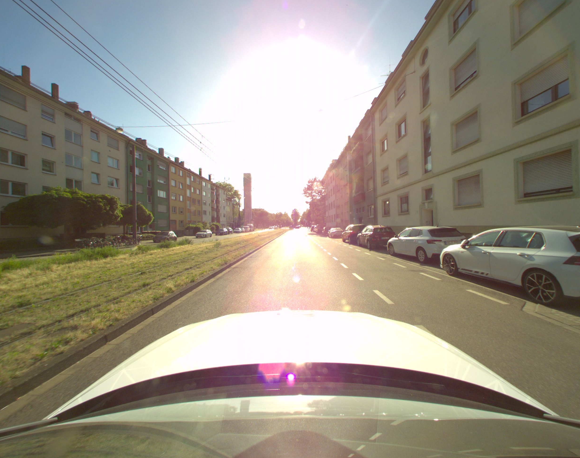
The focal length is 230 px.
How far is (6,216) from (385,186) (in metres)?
33.2

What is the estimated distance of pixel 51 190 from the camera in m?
22.5

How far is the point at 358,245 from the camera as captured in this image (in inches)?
745

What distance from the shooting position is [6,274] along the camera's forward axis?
23.8 ft

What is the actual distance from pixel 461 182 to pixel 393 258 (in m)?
5.95

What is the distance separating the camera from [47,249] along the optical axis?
19.7 metres

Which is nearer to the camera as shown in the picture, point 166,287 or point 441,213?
point 166,287

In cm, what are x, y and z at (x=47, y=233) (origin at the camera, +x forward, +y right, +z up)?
(2419, -2536, -49)

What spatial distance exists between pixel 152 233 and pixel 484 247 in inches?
1555

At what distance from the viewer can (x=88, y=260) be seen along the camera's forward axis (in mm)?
10200

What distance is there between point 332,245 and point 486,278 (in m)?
14.6

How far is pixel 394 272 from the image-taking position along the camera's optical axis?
7.77 m

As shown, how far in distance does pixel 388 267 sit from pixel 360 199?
2221 centimetres

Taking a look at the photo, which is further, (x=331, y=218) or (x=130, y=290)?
(x=331, y=218)

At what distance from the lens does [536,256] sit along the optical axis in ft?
14.4

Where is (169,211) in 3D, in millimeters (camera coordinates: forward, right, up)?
(47549, -24840, 3708)

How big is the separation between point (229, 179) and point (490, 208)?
2208cm

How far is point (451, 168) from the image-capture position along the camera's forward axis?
1271cm

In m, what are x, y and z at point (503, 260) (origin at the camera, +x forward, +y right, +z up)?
(5.06, 4.76, -0.69)

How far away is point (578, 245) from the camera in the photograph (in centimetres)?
394

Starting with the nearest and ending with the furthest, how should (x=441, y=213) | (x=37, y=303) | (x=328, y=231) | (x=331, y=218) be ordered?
1. (x=37, y=303)
2. (x=441, y=213)
3. (x=328, y=231)
4. (x=331, y=218)

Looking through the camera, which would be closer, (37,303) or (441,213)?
(37,303)

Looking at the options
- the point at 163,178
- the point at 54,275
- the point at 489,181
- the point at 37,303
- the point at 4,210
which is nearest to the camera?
the point at 37,303
